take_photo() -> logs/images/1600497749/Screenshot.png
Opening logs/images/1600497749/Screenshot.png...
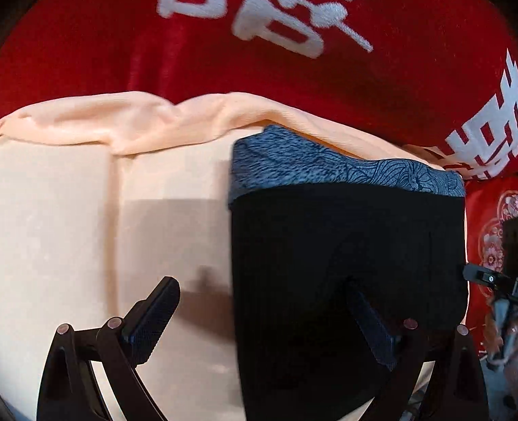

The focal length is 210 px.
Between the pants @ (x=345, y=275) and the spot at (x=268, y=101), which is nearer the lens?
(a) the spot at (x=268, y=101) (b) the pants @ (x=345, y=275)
b
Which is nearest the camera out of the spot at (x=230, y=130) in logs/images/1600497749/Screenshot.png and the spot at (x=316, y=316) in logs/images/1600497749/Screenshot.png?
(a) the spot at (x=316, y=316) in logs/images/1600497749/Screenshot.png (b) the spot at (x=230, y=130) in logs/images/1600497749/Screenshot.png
a
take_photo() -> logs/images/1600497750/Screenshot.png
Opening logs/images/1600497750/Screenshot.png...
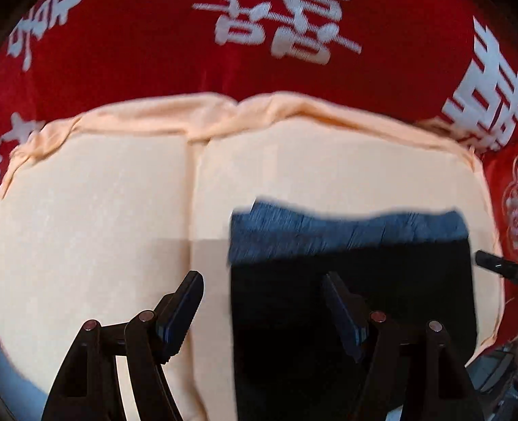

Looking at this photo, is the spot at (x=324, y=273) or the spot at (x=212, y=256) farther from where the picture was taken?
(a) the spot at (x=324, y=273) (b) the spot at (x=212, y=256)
b
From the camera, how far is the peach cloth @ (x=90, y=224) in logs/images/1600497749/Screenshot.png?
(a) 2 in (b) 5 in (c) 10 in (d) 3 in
b
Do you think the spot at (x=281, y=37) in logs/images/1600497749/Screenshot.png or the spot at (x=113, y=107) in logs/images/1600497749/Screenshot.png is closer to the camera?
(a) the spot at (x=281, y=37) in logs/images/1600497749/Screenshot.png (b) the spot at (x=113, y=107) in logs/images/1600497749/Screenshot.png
a
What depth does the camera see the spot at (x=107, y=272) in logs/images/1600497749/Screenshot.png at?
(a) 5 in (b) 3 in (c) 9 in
a
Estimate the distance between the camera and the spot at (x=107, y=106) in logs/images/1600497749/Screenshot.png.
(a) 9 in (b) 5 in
b
